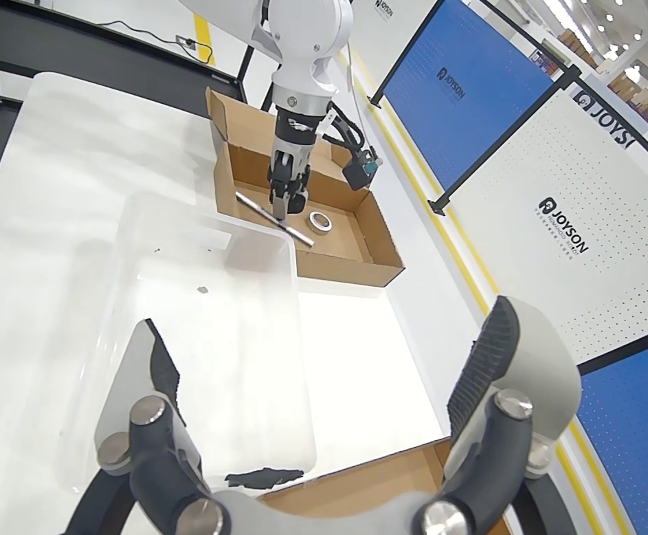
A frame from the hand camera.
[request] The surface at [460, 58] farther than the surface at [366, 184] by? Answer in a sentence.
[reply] The offset in depth of the surface at [460, 58] relative to the surface at [366, 184] is 1837 mm.
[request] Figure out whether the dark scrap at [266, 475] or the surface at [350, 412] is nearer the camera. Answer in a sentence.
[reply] Depth-wise, of the surface at [350, 412] and the dark scrap at [266, 475], the nearer is the dark scrap at [266, 475].
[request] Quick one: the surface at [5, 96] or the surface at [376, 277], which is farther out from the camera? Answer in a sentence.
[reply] Of the surface at [376, 277] and the surface at [5, 96], the more remote from the camera is the surface at [5, 96].
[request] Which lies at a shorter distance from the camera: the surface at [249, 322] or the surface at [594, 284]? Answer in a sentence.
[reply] Comparing the surface at [249, 322] and the surface at [594, 284], the smaller distance from the camera belongs to the surface at [249, 322].
